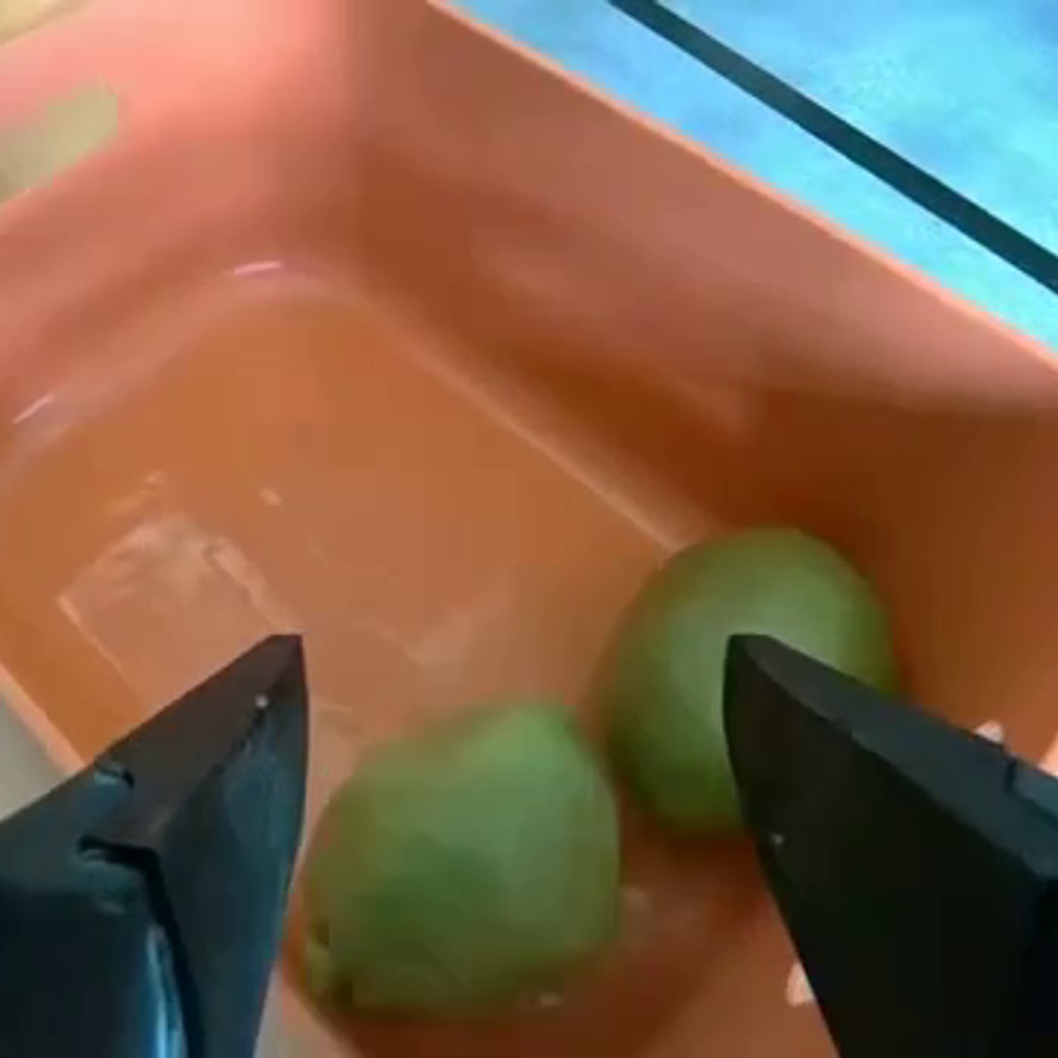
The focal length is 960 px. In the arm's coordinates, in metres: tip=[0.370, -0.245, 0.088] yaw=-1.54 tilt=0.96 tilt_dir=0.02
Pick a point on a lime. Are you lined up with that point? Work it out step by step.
Lime: at (462, 853)
Going straight down, the gripper lands at: (487, 812)
Error right in the image ≈ -0.004 m
Error up in the image ≈ -0.006 m
Image right, in the arm's axes = (cos(yaw), sin(yaw)) = (cos(-1.54), sin(-1.54)) = (0.031, -1.000)
Image up, in the arm's axes = (-sin(yaw), cos(yaw)) = (1.000, 0.031)
Move = error right · image right + error up · image up = -0.004 · (0.031, -1.000) + (-0.006) · (1.000, 0.031) = (-0.006, 0.004) m
New position = tip + move = (0.370, -0.245) + (-0.006, 0.004) = (0.364, -0.241) m
Distance to move = √((-0.006)² + 0.004²) = 0.007 m
Lined up (within 0.02 m)? 0.007 < 0.02, so yes
